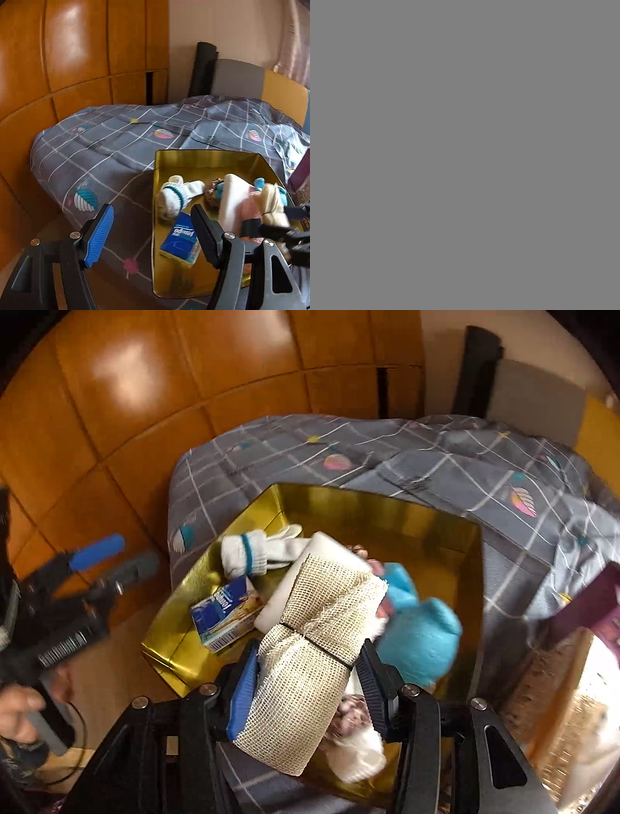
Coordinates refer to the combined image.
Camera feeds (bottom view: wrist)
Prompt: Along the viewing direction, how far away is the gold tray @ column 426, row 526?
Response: 0.254 m from the camera.

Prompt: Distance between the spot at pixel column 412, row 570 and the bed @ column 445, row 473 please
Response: Close to 0.231 m.

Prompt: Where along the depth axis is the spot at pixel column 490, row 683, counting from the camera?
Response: Maybe 0.158 m.

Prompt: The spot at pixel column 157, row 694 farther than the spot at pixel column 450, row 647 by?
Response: Looks like 0.615 m.

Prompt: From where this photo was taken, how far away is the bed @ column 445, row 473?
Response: Roughly 0.335 m from the viewpoint.

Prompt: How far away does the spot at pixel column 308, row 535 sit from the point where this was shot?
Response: It's 0.310 m away.

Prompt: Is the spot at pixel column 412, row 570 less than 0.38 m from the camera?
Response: yes

